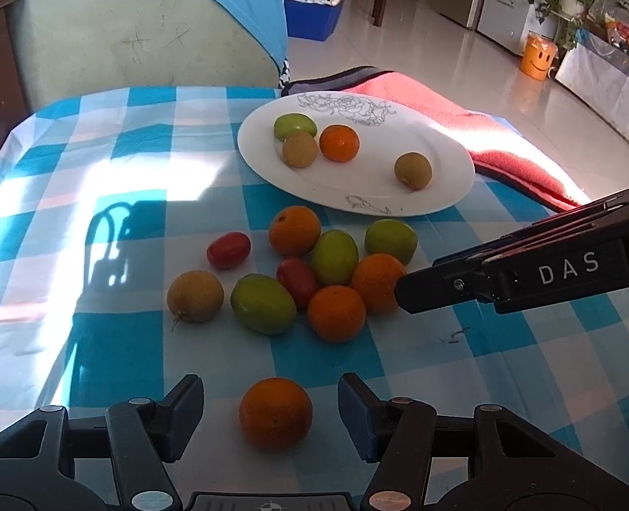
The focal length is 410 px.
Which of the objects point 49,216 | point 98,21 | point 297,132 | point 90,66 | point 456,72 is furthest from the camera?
point 456,72

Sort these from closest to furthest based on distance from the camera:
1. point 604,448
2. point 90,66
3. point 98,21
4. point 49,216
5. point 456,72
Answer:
point 604,448 < point 49,216 < point 98,21 < point 90,66 < point 456,72

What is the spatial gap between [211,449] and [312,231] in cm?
13.5

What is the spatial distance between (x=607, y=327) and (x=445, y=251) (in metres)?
0.15

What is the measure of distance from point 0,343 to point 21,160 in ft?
0.74

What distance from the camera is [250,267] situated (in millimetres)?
242

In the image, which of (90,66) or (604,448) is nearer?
(604,448)

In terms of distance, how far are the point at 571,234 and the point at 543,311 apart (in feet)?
0.56

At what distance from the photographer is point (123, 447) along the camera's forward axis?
7.2 centimetres

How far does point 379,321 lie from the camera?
22.5cm

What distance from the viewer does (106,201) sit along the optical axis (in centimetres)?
27.4

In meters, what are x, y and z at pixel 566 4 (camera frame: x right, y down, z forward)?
(1.585, -1.557, 1.777)

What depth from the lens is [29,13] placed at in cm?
30.8

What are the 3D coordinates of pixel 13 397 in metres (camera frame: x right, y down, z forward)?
(-0.156, 0.072, 0.160)

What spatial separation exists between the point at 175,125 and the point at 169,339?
0.25 metres

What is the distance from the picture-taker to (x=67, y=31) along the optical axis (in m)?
0.34

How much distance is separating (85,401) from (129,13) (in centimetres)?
39.5

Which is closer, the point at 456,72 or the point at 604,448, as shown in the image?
the point at 604,448

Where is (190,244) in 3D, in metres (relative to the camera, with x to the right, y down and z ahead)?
(-0.079, -0.008, 0.250)

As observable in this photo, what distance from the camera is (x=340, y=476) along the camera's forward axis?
0.16 meters

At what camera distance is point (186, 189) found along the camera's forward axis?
0.957ft

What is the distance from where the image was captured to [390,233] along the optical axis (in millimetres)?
244
